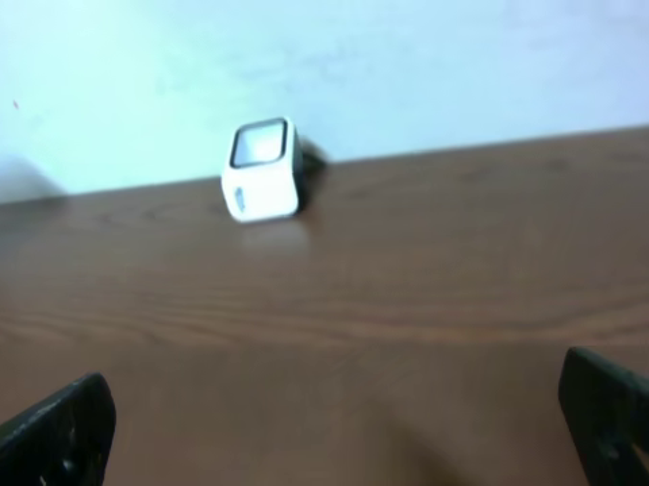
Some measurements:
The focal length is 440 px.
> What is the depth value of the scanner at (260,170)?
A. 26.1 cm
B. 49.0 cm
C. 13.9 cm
B
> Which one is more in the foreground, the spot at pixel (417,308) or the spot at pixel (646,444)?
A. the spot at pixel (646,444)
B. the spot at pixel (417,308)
A
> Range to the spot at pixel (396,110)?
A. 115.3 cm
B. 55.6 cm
B
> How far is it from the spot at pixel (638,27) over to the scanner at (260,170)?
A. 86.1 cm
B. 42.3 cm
B
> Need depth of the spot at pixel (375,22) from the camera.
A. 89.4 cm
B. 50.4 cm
B
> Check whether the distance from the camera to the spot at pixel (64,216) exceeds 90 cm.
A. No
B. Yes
A
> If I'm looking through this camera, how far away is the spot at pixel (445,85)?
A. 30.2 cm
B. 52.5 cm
B
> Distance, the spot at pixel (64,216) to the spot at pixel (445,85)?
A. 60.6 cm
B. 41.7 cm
A
